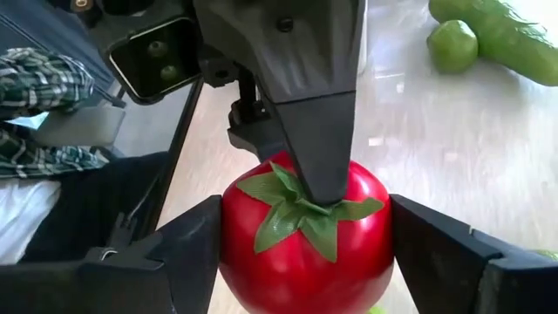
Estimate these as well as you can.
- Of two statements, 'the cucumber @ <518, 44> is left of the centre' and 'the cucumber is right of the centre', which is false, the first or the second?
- The first
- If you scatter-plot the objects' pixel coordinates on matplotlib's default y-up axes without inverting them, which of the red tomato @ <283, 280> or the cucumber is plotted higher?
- The red tomato
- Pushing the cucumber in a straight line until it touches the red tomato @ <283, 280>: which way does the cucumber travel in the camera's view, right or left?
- Left
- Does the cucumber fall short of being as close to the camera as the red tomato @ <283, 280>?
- Yes
